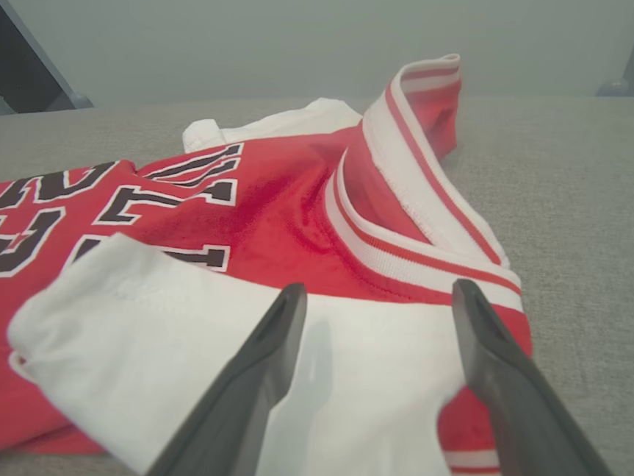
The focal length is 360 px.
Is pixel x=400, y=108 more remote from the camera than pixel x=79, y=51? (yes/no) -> No
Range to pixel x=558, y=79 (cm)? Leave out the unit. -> 47.2
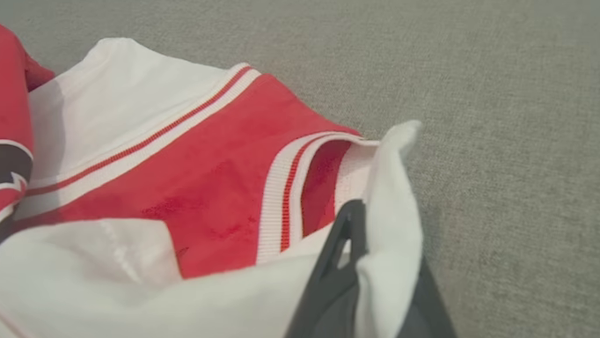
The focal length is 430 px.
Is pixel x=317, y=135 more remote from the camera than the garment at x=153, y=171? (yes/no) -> No
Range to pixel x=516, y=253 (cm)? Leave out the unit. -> 12.4
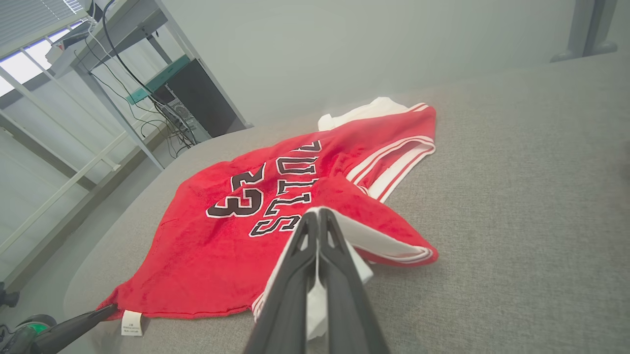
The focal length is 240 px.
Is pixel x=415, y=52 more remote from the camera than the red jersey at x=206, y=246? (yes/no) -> Yes
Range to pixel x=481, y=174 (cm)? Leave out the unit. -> 22.0
